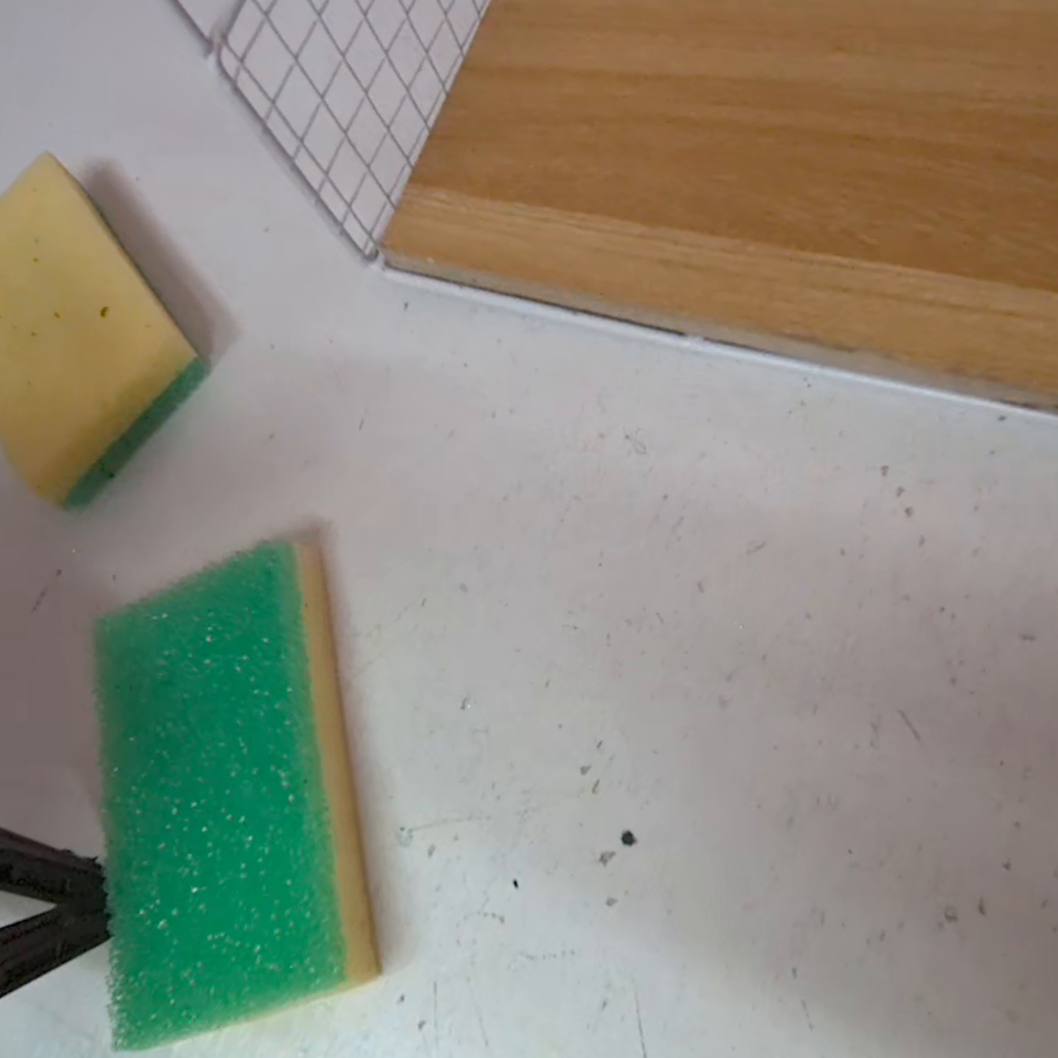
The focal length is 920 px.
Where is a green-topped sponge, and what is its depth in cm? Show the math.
Location: (236, 883)
Edge pixels: (188, 579), (248, 1015)
Span in pixels = √((248 − 188)² + (1015 − 579)²) = 440 px
Physical span ≈ 11.9 cm
Distance = focal length × physical span ÷ span in pixels = 920 × 11.9 ÷ 440 = 24.9 cm
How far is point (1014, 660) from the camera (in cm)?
20.0
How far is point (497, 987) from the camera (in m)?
0.22
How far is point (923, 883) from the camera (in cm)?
19.6
